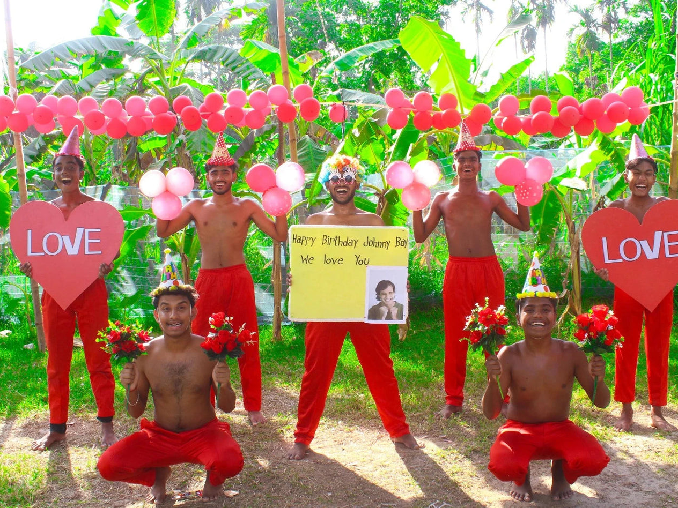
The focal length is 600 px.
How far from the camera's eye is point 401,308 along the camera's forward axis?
3.92m

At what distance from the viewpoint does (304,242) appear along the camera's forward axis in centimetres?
394

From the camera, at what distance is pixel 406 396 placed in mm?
5117

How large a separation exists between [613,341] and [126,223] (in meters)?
5.93

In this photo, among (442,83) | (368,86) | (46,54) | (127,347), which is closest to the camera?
(127,347)

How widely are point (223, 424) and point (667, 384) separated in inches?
135

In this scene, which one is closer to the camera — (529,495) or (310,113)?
(529,495)

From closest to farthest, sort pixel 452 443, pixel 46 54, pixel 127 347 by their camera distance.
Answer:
1. pixel 127 347
2. pixel 452 443
3. pixel 46 54

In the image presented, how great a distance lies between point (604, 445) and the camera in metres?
4.14

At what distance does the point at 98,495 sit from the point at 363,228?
230 cm

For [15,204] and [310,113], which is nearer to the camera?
[310,113]

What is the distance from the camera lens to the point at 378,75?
1640 centimetres

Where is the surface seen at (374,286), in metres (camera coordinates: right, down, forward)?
(0.24, 0.22, 3.97)

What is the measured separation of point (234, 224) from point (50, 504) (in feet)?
7.09

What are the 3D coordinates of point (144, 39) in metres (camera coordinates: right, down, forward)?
(-4.68, -5.16, 14.42)

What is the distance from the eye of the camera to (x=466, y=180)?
462 centimetres

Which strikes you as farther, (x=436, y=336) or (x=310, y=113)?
(x=436, y=336)

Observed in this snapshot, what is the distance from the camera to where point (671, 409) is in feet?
15.5

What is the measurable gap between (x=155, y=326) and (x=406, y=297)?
4.18 m

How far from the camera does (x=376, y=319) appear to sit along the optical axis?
3924 millimetres

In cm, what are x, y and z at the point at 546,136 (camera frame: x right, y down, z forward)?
(434, -246, 1248)

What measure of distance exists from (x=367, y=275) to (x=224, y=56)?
4.08 metres

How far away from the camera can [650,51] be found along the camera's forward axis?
7482mm
